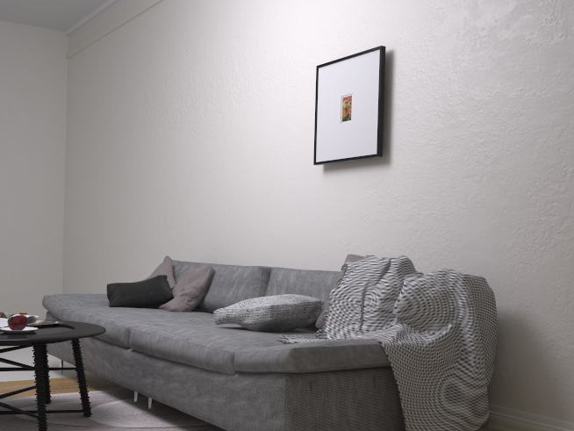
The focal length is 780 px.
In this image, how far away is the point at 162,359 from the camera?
3.65 meters

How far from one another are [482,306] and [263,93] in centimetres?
244

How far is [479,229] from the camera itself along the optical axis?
3561mm

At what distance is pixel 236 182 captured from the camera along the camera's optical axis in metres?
5.43

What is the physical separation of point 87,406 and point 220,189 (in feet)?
7.49

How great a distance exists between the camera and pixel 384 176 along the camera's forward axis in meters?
4.13

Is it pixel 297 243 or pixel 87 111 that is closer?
pixel 297 243

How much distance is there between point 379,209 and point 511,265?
93 centimetres

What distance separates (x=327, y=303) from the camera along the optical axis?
3617 mm

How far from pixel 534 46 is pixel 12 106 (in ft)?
20.9

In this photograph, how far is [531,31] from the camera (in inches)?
133

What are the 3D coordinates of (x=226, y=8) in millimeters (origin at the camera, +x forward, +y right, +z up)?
(5671, -441, 1485)

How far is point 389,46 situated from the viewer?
4.15m

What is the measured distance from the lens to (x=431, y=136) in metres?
3.86

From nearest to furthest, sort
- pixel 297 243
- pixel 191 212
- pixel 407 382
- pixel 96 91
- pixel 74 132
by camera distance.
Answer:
pixel 407 382, pixel 297 243, pixel 191 212, pixel 96 91, pixel 74 132

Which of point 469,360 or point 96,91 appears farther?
point 96,91

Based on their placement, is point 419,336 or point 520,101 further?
point 520,101

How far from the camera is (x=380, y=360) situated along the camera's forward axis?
116 inches

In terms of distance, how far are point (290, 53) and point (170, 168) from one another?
1.81 metres

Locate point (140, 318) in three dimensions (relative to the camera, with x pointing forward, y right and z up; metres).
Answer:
(4.28, -0.81, -0.57)

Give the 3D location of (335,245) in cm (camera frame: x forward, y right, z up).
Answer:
(445, 28, -17)

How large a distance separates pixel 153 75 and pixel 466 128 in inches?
146

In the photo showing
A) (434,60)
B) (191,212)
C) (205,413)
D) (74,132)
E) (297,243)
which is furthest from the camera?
(74,132)
